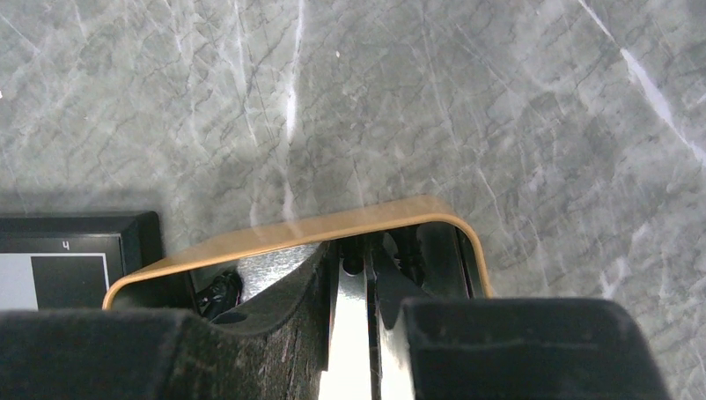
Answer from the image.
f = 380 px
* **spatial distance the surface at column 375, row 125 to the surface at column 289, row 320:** 9.2 centimetres
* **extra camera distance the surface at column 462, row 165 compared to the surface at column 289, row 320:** 6.9 centimetres
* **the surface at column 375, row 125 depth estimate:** 15.0 centimetres
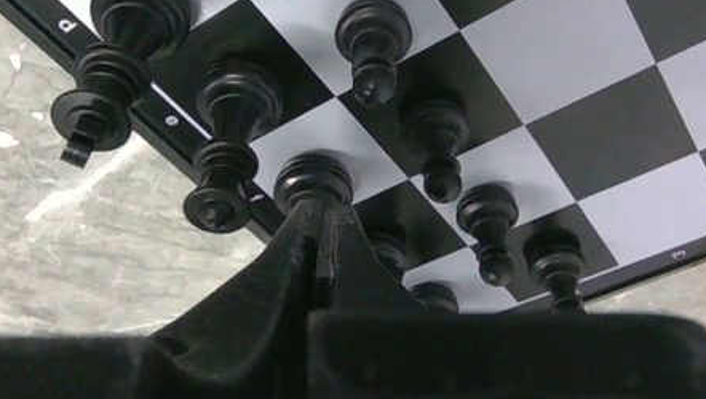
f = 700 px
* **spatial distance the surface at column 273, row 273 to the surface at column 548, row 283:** 10.6 centimetres
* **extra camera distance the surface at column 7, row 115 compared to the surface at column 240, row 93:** 3.8 centimetres
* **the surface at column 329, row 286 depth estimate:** 9.9 centimetres
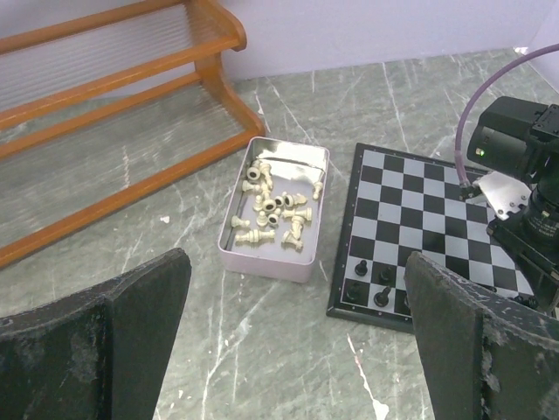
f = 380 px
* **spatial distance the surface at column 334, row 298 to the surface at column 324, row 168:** 19.5 centimetres
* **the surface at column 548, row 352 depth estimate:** 5.7 centimetres
